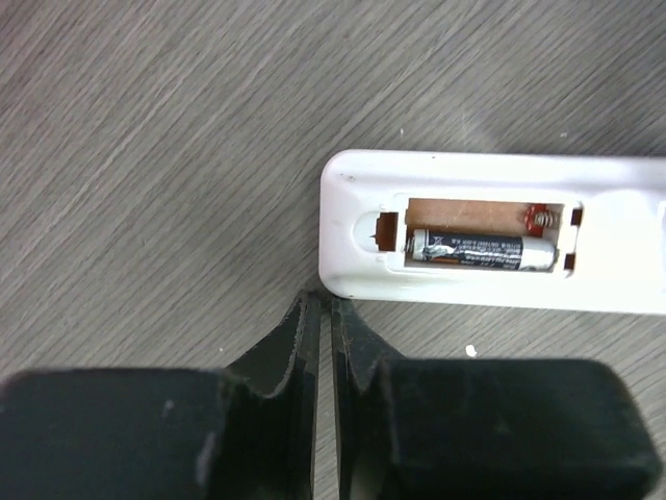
The 3D distance between the spot at (429, 311) and the spot at (581, 148) comes to 3 inches.
The spot at (429, 311) lies at roughly 6 inches from the camera.
Seen from the camera, the spot at (221, 66) lies at a depth of 5 inches.
The distance from the camera to the spot at (199, 172) is 6 inches.
From the viewpoint of this photo, the spot at (552, 155) is 5 inches away.
The camera depth at the spot at (581, 148) is 5 inches.
The spot at (554, 124) lies at roughly 5 inches from the camera.
